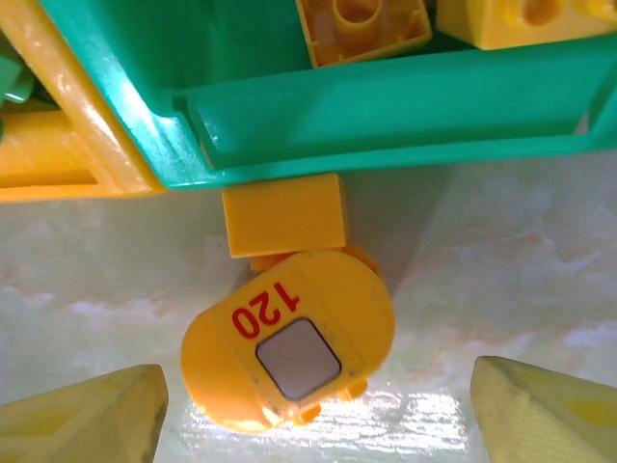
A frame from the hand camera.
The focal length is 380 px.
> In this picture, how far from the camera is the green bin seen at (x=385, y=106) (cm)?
8.4
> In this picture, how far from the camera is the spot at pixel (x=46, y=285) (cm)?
14.7
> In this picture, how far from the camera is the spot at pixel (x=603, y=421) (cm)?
6.8
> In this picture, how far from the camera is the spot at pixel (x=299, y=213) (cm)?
9.9
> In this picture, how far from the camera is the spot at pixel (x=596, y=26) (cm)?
7.1
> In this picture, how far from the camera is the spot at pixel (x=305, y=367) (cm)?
10.1
